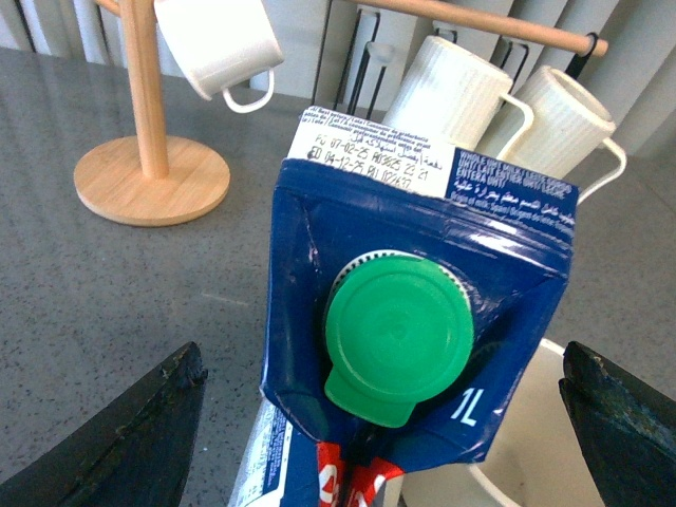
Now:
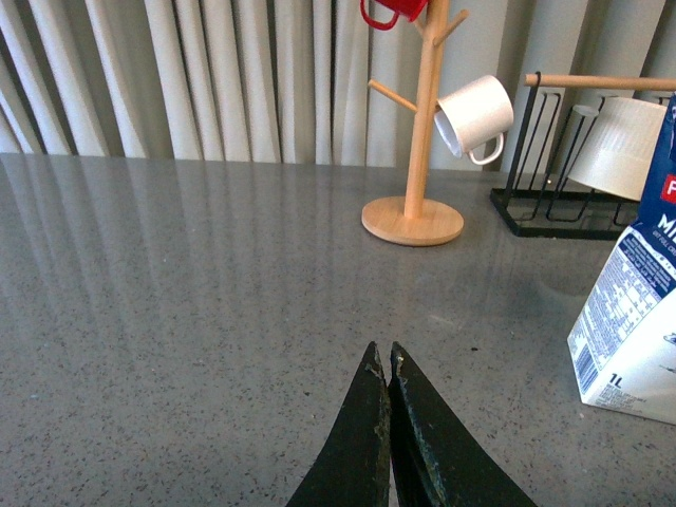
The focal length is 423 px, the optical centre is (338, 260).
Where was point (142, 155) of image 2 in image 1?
out of view
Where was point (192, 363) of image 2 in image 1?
out of view
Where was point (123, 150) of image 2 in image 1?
out of view
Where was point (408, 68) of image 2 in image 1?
out of view
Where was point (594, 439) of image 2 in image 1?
out of view
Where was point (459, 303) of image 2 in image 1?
[137, 342]
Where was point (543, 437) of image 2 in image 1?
out of view
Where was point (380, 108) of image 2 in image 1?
out of view
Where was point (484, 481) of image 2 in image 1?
on the gripper
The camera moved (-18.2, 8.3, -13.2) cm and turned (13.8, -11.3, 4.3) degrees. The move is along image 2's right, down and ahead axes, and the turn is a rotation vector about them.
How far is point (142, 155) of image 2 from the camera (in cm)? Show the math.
Same point in image 1: out of view, so can't triangulate
Depth ≈ 76.5 cm
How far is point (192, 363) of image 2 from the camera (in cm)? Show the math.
Same point in image 1: out of view, so can't triangulate
Depth ≈ 31.5 cm
